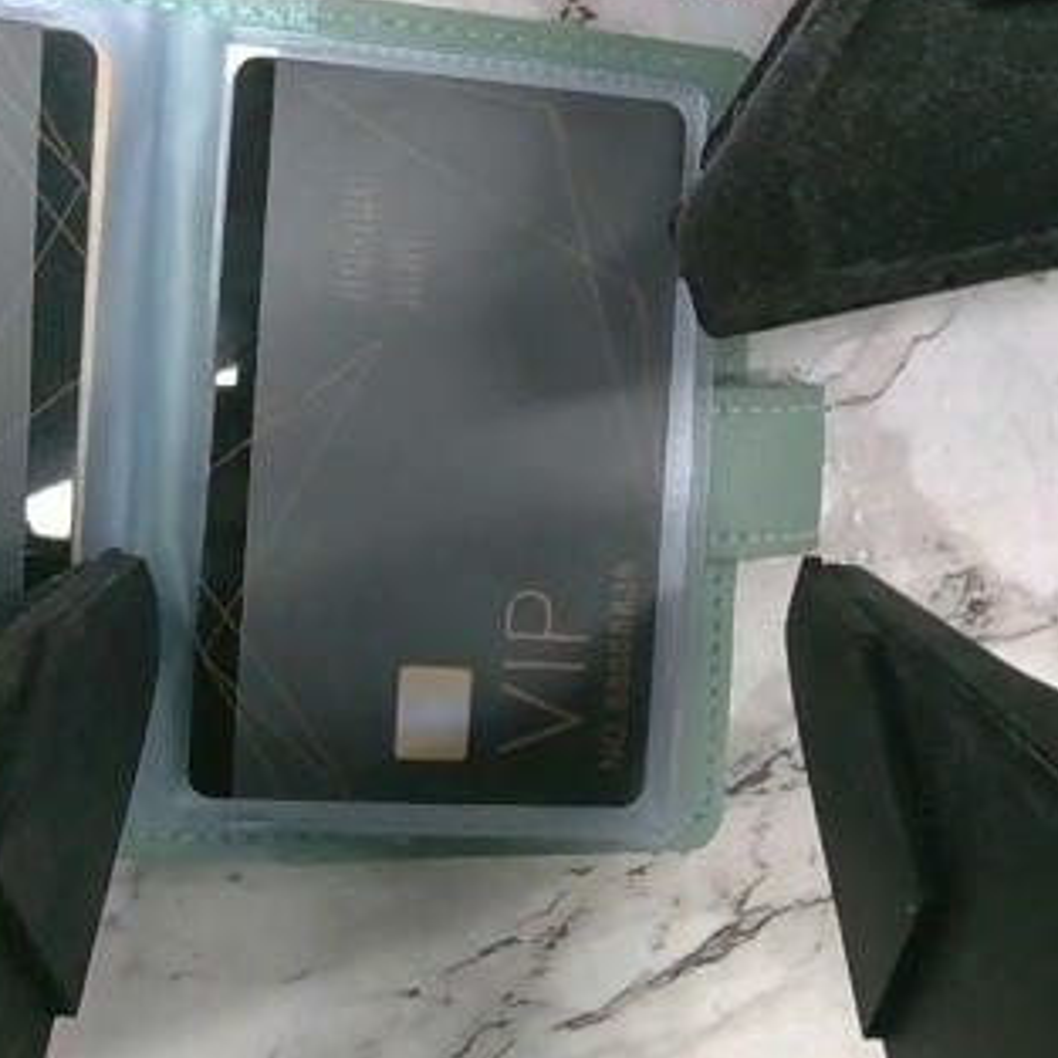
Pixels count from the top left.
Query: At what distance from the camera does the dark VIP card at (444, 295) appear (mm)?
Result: 156 mm
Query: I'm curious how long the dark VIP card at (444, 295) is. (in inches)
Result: 3.3 in
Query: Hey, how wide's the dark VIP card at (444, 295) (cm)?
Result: 5.3 cm
